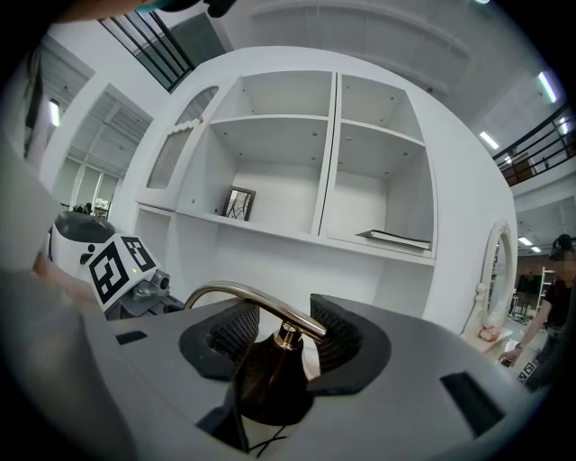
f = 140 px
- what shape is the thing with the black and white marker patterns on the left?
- It's a cube.
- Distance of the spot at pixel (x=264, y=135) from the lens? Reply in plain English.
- Around 41.1 centimetres.
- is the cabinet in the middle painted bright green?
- No, it's white.
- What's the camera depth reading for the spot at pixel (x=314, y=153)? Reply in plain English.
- Somewhere near 45.9 centimetres.
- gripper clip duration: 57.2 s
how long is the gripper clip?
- The gripper clip is 57.2 s long.
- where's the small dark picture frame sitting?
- It's on a shelf in the left section of the white cabinet.
